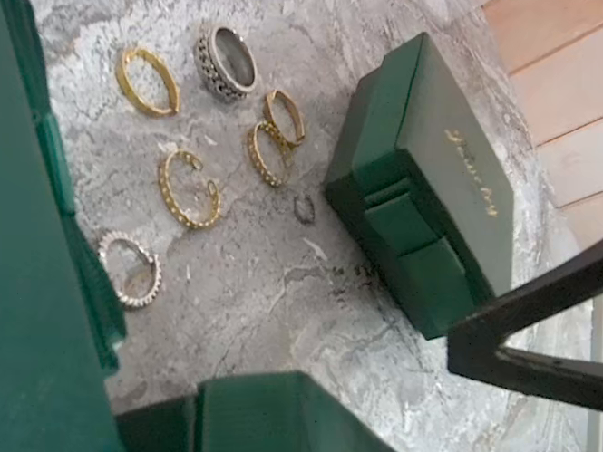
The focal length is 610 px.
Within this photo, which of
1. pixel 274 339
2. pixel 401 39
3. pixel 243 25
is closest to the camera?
pixel 274 339

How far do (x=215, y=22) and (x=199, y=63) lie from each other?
0.022 m

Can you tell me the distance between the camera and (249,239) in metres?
0.180

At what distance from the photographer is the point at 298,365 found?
180 millimetres

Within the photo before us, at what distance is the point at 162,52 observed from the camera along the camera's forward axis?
0.572ft

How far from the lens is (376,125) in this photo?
225 mm

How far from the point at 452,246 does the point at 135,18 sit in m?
0.124

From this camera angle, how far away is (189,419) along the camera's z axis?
92 millimetres

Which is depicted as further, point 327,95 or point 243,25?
point 327,95

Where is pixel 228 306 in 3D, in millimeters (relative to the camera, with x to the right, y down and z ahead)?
(-21, 21, 162)

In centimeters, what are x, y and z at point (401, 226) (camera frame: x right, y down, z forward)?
(3.2, 0.1, 21.3)

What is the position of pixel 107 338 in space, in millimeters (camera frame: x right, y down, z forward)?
(-29, 16, 86)

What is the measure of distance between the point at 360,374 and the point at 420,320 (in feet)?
0.148

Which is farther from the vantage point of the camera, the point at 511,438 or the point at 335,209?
the point at 511,438

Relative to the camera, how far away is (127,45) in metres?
0.163

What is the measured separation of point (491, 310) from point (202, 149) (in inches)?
3.68

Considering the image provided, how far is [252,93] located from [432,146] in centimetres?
6.4

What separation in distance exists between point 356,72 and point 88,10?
0.504ft

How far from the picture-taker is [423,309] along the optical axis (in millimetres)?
235

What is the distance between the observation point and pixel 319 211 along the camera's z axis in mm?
220

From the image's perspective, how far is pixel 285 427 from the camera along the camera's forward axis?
0.088 metres

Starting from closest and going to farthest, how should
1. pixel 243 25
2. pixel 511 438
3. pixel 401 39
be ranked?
pixel 243 25, pixel 511 438, pixel 401 39
